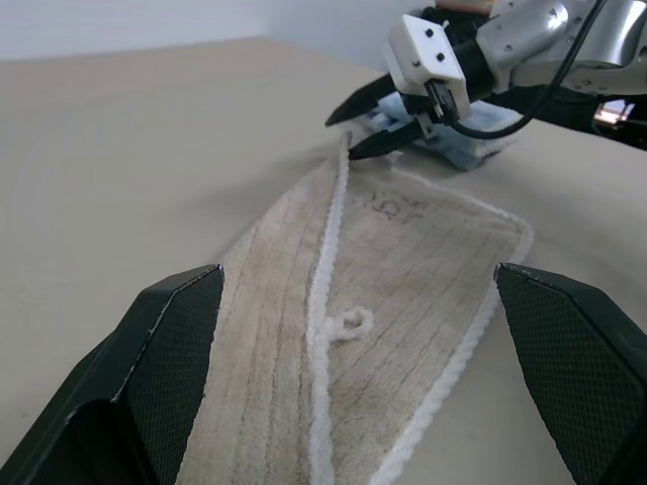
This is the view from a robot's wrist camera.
From the lens, pixel (278, 463) is about 6.0 inches away.
The 3D distance between pixel (278, 463) and pixel (345, 234) comes to 6.6 inches.
The distance from the camera to pixel (297, 467) comes out to 6.0 inches.
Pixel (179, 227) sits 10.8 inches from the camera.
The estimated depth of pixel (542, 319) from the camera is 3.2 inches.
The segment joining pixel (492, 341) and pixel (297, 467) has a length of 5.0 inches.
